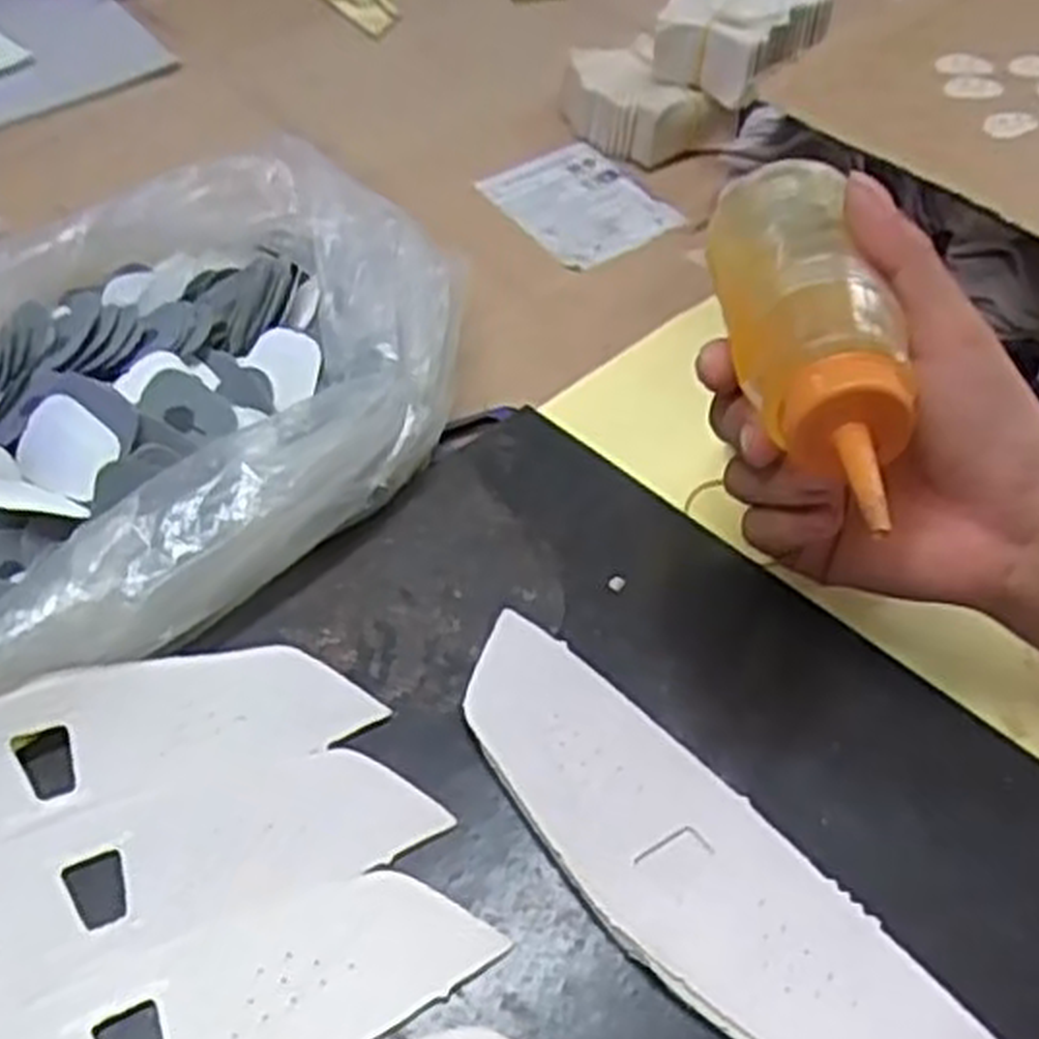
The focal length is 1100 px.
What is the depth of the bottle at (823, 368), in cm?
32.7
